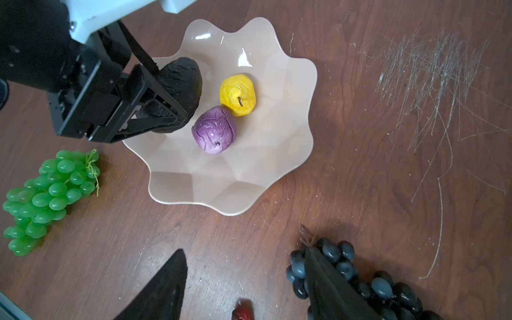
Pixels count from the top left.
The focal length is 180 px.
hey, is the bowl @ 223,181 to the right of the gripper right now? True or false?
False.
Tell me whether the bowl @ 223,181 needs to go down or up in the image to reach the small yellow lemon-like fruit @ 237,88.
up
Hey, if I nudge the gripper 95 mm forward, are the fingertips going to end up past the bowl @ 223,181? True or false?
False.
